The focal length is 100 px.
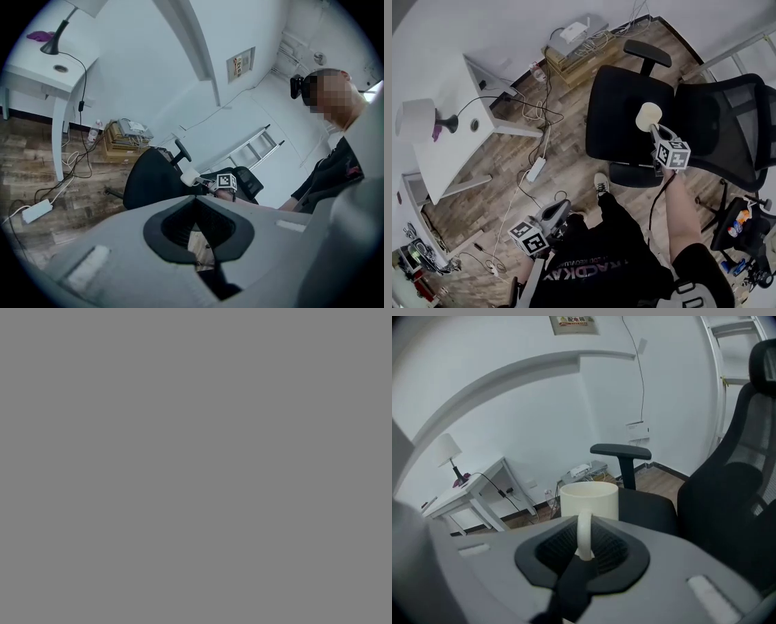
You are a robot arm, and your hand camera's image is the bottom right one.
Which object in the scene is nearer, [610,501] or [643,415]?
[610,501]

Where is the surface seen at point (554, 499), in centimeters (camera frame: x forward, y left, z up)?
(105.6, 31.2, -31.0)

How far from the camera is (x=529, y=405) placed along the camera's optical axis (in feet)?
2.441

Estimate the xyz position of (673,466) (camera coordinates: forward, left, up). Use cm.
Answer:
(98.7, -104.6, 3.5)

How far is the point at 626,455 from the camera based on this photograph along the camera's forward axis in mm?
368

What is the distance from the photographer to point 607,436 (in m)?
1.055

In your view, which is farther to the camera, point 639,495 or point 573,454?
point 573,454

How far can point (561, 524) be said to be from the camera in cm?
9.0

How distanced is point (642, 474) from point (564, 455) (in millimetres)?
979

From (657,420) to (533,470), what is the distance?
55.23 inches

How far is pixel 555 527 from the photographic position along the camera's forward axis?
0.266ft

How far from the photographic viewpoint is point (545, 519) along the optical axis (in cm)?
103.3

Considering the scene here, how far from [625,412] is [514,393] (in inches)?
42.35

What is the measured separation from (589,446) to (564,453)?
0.902ft

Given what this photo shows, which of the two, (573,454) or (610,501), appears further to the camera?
(573,454)

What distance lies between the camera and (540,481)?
41.37 inches

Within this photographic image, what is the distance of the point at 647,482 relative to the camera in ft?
3.515

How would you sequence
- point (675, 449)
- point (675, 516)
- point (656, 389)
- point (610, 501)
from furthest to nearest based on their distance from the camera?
1. point (675, 449)
2. point (656, 389)
3. point (675, 516)
4. point (610, 501)

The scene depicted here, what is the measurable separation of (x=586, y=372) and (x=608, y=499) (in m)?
1.135

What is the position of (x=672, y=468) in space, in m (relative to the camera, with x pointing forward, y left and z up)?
(1.012, -1.048, 0.011)

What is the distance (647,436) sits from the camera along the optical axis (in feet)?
3.449

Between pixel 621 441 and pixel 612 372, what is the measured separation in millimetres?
729

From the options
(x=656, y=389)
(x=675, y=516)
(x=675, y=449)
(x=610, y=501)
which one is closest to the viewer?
(x=610, y=501)
